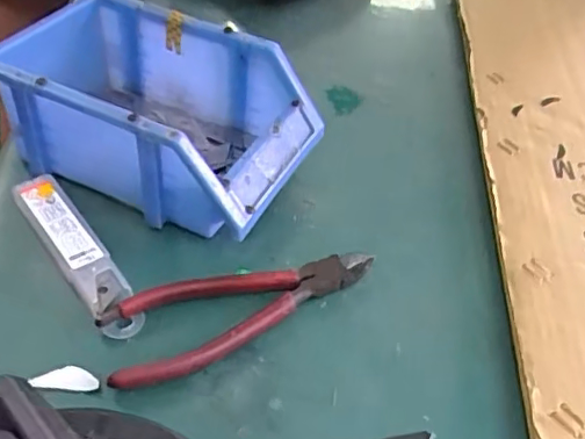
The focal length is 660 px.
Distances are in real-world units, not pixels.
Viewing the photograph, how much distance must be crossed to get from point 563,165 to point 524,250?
0.090m

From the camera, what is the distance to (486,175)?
44.1cm

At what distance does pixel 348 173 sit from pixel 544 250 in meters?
0.141

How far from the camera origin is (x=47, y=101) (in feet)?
1.244

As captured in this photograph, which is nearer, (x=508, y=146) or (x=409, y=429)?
(x=409, y=429)

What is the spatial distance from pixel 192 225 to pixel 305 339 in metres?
0.100

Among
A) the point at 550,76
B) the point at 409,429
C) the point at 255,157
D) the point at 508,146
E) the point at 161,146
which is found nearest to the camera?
the point at 409,429

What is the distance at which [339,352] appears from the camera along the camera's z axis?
0.350 metres

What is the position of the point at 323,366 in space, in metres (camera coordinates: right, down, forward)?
(0.016, 0.077, 0.343)

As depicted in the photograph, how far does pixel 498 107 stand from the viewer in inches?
19.64

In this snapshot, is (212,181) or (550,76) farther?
(550,76)

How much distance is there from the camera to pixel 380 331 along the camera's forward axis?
1.182 feet

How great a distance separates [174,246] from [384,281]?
0.127 metres

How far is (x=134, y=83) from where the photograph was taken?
0.490 metres

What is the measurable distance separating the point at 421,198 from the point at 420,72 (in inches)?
6.62

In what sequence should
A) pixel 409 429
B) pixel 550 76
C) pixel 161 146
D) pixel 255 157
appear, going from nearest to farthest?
pixel 409 429 < pixel 161 146 < pixel 255 157 < pixel 550 76

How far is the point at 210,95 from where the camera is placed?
1.533ft

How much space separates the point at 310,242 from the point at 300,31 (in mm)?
282

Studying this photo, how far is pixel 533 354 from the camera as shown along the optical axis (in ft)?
1.106

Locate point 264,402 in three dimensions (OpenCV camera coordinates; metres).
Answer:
(-0.014, 0.090, 0.325)

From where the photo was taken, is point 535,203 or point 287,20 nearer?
point 535,203

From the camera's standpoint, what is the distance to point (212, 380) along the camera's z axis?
0.330 m

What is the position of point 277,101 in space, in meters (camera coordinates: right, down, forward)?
(-0.010, -0.079, 0.441)
